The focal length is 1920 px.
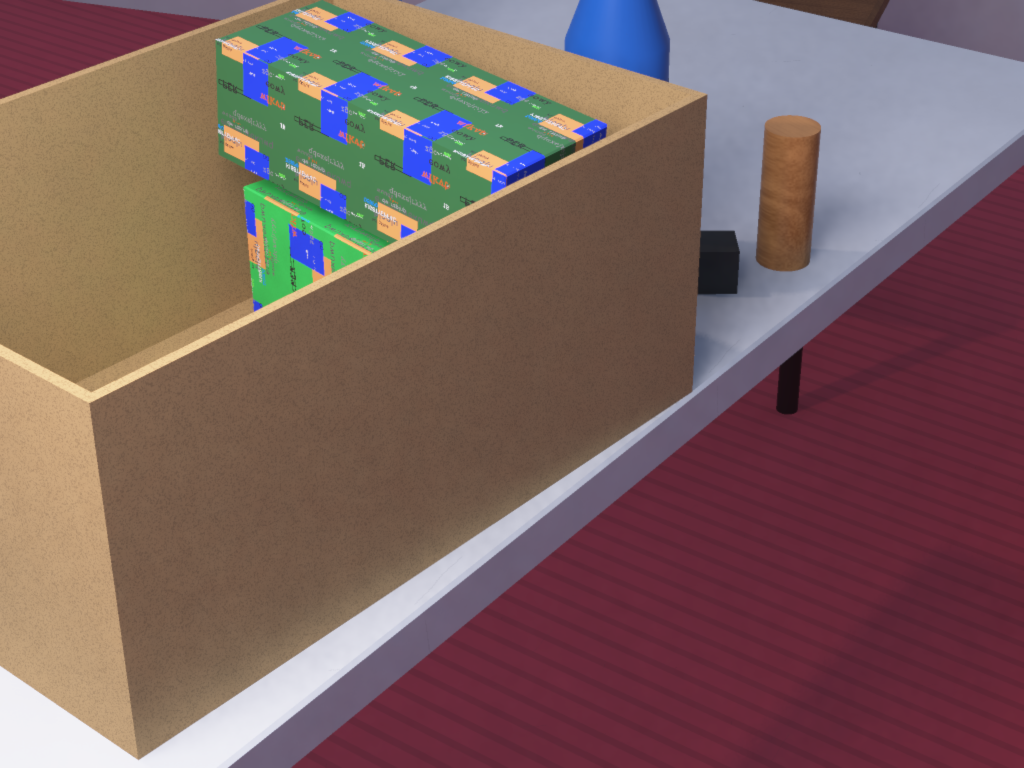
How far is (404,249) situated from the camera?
31.50 inches

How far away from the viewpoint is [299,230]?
1.003 m

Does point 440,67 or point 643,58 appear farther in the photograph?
point 643,58

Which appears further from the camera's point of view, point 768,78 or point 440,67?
point 768,78

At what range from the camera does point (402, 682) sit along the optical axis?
79.91 inches

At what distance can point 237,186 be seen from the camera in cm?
107.4

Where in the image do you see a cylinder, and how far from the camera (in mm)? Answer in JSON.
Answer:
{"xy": [787, 192], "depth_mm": 1118}

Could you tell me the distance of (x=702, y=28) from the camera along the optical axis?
1.496 metres

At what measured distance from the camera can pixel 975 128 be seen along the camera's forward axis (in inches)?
52.22

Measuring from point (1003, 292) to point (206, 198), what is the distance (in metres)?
1.925

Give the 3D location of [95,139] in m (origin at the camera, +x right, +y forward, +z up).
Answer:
(-0.214, 0.985, 0.125)

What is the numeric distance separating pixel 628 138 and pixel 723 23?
639 mm

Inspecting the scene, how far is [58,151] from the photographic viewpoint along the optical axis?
96.9 cm

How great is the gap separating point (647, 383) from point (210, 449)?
0.304 metres

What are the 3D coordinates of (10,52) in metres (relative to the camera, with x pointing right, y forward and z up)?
(-0.943, 3.609, 0.623)

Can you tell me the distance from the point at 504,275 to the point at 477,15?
2.320 feet

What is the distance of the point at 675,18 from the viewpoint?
1516 millimetres

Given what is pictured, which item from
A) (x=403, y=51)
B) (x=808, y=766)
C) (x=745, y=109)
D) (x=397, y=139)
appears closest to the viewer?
(x=397, y=139)
